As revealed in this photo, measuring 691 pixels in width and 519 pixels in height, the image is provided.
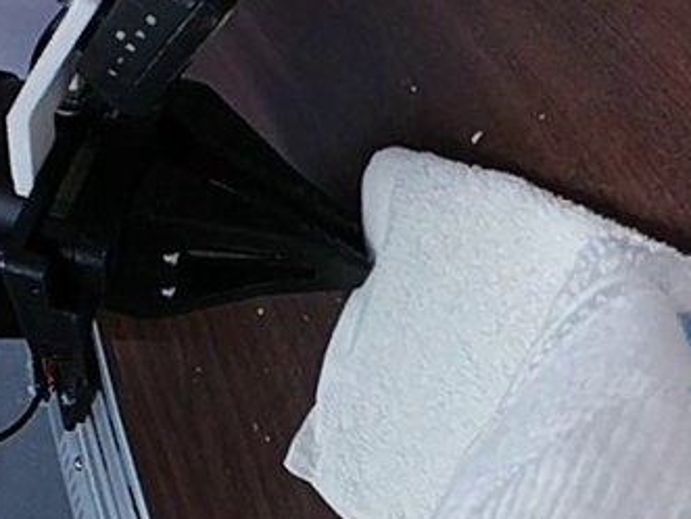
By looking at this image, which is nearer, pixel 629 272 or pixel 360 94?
pixel 629 272

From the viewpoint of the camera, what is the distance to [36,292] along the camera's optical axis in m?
0.18

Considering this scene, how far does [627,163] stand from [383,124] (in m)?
0.10

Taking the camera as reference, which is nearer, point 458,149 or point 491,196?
point 491,196

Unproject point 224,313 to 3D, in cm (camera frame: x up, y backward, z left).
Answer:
(-2.4, -31.4, 5.4)

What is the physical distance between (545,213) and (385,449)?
0.09 meters

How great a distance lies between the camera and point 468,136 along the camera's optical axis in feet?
0.68

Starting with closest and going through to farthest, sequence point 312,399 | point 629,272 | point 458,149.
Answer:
1. point 629,272
2. point 458,149
3. point 312,399

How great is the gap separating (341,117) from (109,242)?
0.11m

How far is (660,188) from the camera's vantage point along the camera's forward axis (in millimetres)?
158

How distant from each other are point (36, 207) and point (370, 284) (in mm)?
104

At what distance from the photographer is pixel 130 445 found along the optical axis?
39.7cm

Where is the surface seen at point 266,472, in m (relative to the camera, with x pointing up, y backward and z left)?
(-0.087, -0.281, 0.033)

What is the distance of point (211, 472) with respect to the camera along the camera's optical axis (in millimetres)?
319

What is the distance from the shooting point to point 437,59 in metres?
0.22

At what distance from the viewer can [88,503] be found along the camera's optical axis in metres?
0.45

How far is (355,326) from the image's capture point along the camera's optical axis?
0.743ft

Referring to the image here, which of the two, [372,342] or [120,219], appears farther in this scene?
[372,342]

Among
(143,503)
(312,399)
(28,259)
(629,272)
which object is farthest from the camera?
(143,503)

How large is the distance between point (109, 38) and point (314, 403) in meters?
0.16

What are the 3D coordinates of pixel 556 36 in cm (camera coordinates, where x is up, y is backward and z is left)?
(6.3, -18.5, -5.8)

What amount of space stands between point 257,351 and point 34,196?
136 millimetres

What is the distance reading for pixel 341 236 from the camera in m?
0.22
